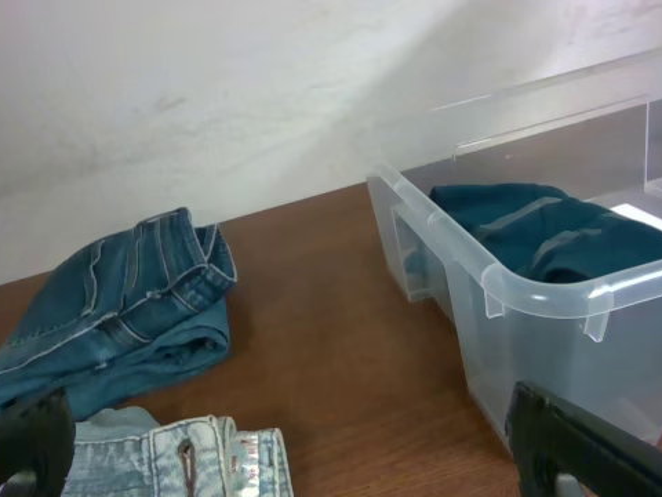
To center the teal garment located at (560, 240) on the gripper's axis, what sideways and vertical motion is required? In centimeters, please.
16.7 cm to the right and 4.5 cm down
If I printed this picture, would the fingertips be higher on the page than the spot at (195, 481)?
yes
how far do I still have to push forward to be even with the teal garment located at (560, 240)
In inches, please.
7.2 in
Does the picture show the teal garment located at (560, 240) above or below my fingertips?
above
